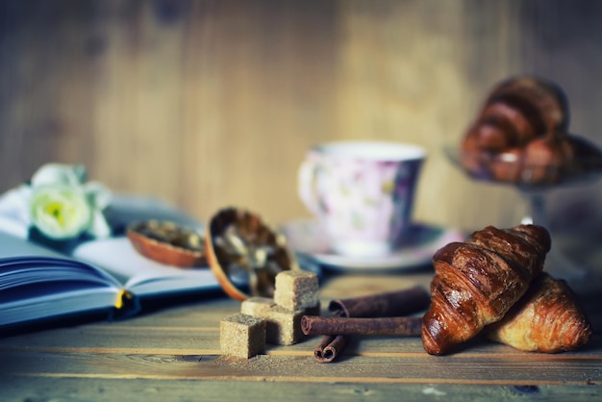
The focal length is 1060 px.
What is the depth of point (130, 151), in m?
1.04
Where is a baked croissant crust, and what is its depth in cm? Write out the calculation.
Position in the image: (480, 282)
Edges: (422, 343), (537, 226)
Size in the image = sqrt((537 - 422)**2 + (343 - 226)**2) = 164 px
Real size ~ 8.9 cm
Distance from the camera = focal length * real size / size in the image = 1060 * 8.9 / 164 = 57.5 cm
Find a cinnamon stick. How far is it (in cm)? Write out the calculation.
Position in the image: (362, 325)
Edges: (301, 325), (421, 326)
Size in the image = sqrt((421 - 301)**2 + (326 - 325)**2) = 120 px
Real size ~ 6.8 cm
Distance from the camera = focal length * real size / size in the image = 1060 * 6.8 / 120 = 60.1 cm
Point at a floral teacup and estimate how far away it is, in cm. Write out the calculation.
Position in the image: (362, 192)
Edges: (302, 163), (411, 217)
Size in the image = sqrt((411 - 302)**2 + (217 - 163)**2) = 122 px
Real size ~ 8.8 cm
Distance from the camera = focal length * real size / size in the image = 1060 * 8.8 / 122 = 76.5 cm
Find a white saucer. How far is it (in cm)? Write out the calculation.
Position in the image: (397, 260)
Edges: (289, 244), (463, 240)
Size in the image = sqrt((463 - 289)**2 + (244 - 240)**2) = 174 px
Real size ~ 13.0 cm
Distance from the camera = focal length * real size / size in the image = 1060 * 13.0 / 174 = 79.2 cm
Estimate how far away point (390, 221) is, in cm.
77.3
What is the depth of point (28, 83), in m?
1.02
